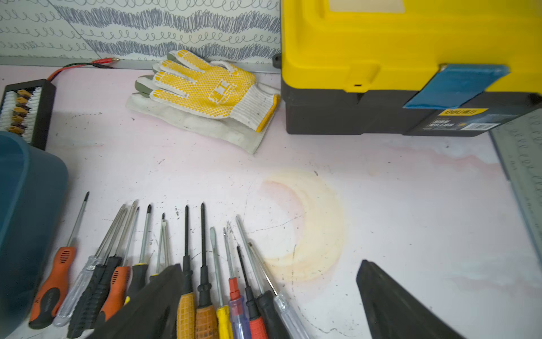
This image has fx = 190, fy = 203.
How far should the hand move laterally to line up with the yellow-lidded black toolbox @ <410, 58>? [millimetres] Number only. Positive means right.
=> 131
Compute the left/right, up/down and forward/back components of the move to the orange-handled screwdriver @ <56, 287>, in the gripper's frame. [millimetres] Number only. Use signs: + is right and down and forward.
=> [-268, 145, 85]
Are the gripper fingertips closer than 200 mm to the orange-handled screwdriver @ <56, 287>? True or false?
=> false
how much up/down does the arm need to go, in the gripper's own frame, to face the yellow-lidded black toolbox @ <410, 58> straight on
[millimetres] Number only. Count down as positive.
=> -93
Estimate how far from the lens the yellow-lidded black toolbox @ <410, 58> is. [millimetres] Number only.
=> 176
